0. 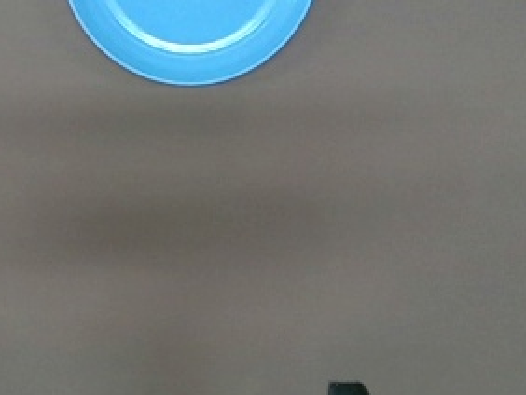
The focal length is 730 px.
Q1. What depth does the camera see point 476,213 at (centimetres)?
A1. about 64.9 cm

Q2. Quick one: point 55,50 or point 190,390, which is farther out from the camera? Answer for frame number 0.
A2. point 190,390

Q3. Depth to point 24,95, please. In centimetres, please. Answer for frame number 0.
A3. about 57.9 cm

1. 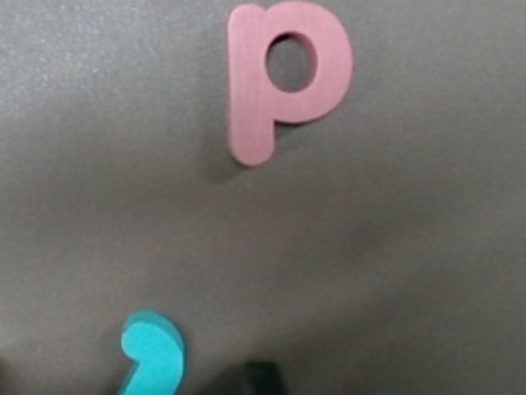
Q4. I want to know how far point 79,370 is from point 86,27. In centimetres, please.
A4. about 7.3 cm

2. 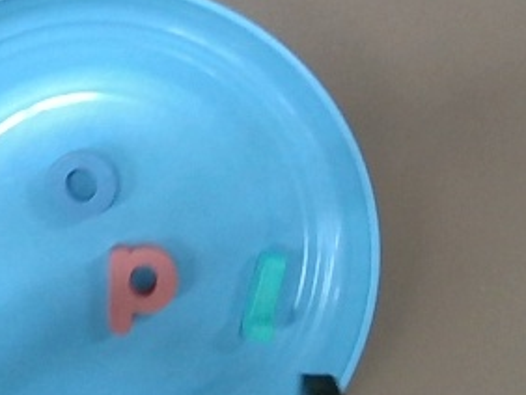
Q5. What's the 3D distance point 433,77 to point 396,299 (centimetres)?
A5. about 8.8 cm

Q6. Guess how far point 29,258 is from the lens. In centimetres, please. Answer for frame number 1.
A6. about 15.0 cm

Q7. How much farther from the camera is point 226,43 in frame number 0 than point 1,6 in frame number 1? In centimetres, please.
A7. 42.9 cm

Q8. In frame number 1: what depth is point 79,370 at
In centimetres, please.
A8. about 15.5 cm

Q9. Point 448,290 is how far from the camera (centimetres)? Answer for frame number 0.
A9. about 67.4 cm

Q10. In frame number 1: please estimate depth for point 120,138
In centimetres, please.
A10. about 14.9 cm

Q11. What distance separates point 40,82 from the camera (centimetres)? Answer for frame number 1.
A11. about 14.5 cm

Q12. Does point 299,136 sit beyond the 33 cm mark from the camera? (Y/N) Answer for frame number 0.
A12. Y

